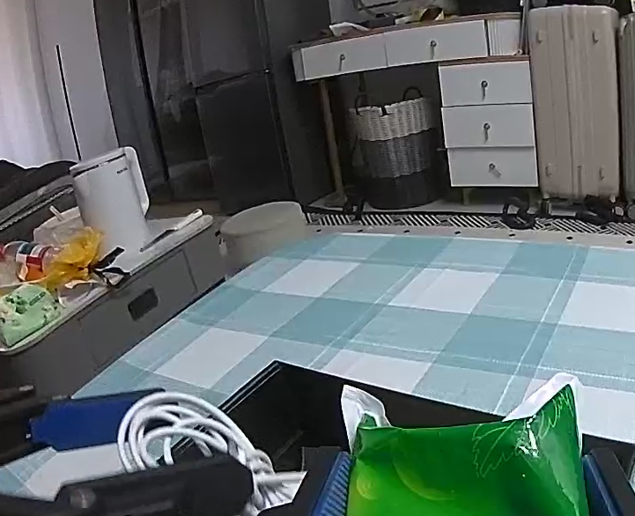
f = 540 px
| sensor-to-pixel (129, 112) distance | 2.9m |
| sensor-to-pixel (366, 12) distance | 2.3m |
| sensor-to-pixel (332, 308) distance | 0.5m |
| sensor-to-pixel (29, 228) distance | 1.7m |
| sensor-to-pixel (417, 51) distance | 1.9m |
